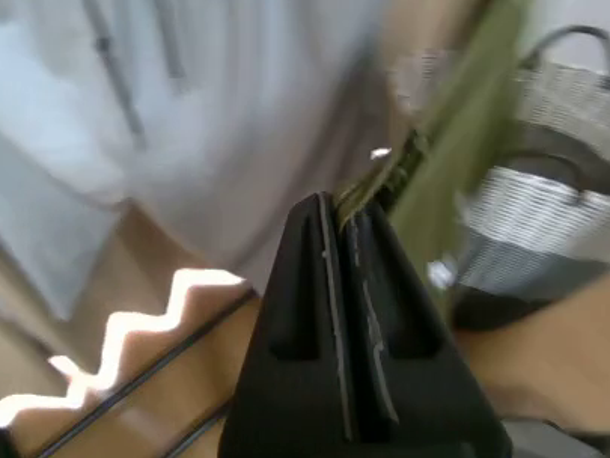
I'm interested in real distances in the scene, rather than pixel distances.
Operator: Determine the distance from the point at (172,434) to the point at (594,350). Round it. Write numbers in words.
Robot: eighty-nine centimetres
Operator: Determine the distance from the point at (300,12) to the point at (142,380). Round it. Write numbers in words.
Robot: eighty-four centimetres
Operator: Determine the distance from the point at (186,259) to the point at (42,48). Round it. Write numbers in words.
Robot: sixty-two centimetres
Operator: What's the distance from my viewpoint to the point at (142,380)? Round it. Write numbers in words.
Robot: ninety-nine centimetres
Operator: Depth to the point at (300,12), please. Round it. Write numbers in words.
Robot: thirty-nine centimetres
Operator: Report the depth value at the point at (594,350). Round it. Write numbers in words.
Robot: one hundred four centimetres
